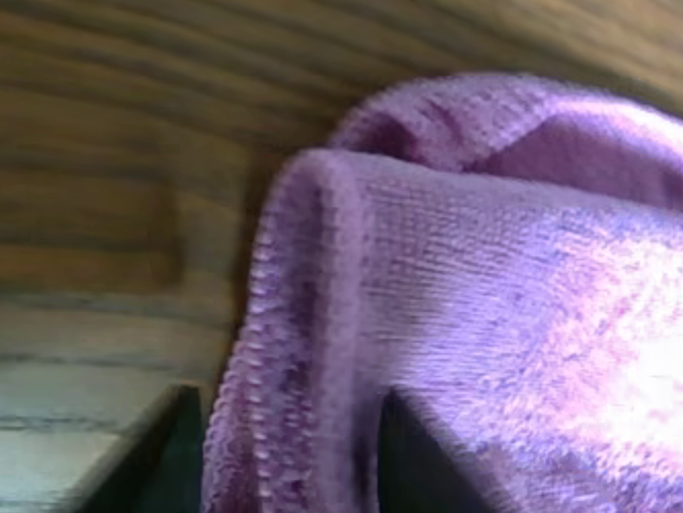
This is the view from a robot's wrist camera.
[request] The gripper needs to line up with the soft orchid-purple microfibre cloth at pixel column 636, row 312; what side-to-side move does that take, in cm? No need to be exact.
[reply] Best guess: 7 cm to the right.
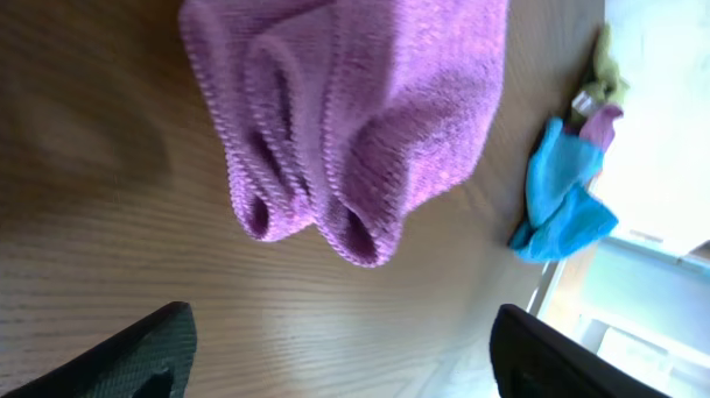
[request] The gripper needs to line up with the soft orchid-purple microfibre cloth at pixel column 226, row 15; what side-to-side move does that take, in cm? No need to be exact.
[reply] Best guess: 3 cm to the left.
